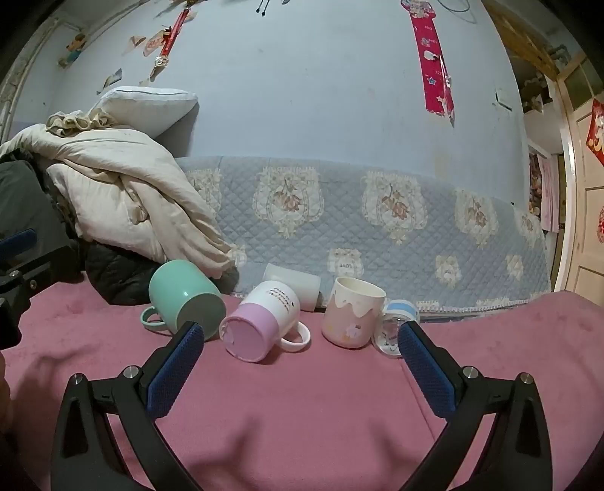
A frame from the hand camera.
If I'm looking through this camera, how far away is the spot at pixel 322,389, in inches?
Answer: Somewhere near 8.9 in.
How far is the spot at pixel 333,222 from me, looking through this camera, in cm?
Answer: 59.1 cm from the camera.
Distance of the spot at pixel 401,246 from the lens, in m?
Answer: Estimated at 0.565 m.
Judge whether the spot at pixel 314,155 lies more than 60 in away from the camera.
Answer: no
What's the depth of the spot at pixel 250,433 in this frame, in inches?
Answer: Around 5.9 in.
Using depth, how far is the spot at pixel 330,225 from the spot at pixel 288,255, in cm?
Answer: Close to 13.3 cm.
